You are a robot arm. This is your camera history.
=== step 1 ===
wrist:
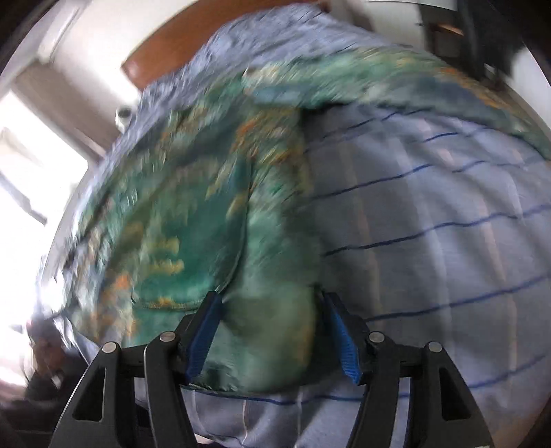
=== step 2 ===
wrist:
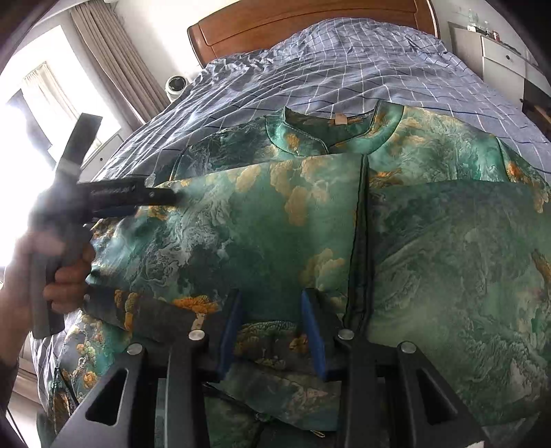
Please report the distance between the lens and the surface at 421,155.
around 5.8 inches
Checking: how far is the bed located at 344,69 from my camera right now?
around 18.2 inches
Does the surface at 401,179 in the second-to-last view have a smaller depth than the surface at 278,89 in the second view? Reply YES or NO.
YES
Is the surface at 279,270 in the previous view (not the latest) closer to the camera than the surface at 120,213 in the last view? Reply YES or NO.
YES
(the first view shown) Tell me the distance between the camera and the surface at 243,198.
around 6.4 inches
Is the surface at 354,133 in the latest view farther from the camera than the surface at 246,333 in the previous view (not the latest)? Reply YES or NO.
YES
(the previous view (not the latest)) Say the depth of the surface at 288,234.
around 5.0 inches
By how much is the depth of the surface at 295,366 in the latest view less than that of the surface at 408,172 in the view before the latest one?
1.9 inches
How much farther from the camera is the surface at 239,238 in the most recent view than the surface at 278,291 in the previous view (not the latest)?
1.2 inches
